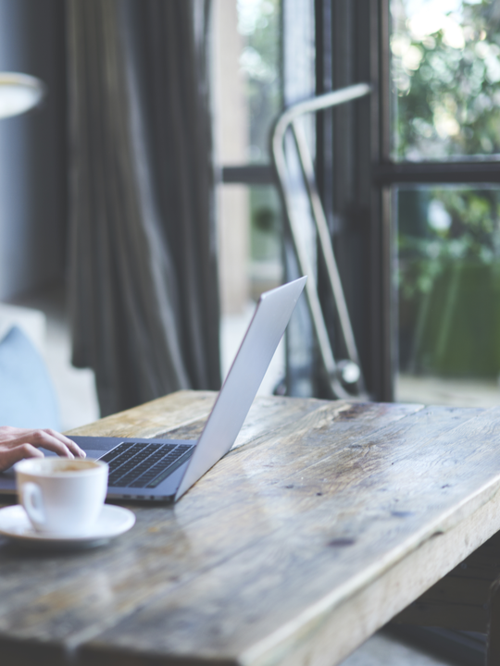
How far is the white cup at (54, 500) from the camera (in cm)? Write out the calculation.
Endpoints: (17, 493), (107, 493)
Real size ≈ 8.3 cm
Apparent size = 107 − 17 = 90 px
Focal length ≈ 930 px
Depth = focal length × real size / apparent size = 930 × 8.3 / 90 = 85.8 cm
